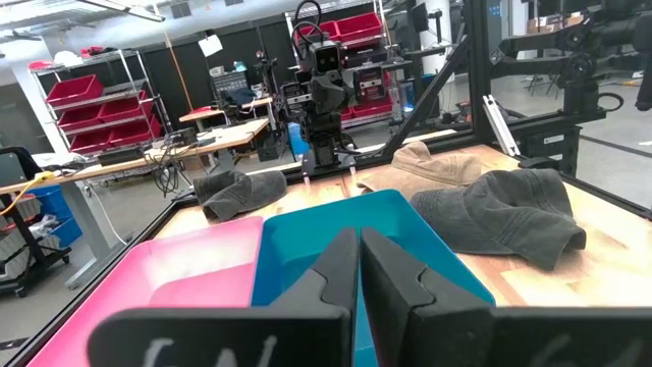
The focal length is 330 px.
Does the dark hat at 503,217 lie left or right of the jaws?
Right.

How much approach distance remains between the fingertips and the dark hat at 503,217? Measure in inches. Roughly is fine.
10 in.

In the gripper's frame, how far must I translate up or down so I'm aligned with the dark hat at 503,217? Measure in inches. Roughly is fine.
Down: 4 in.

